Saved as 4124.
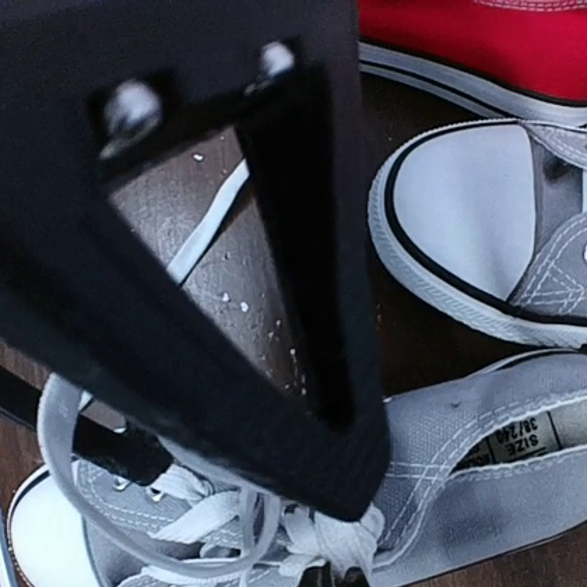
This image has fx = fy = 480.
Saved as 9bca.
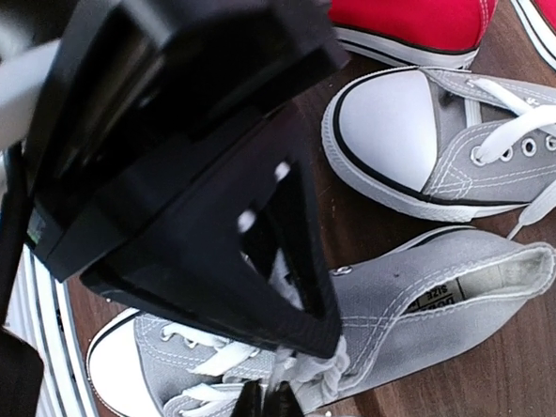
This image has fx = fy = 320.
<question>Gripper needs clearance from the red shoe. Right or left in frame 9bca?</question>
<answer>left</answer>
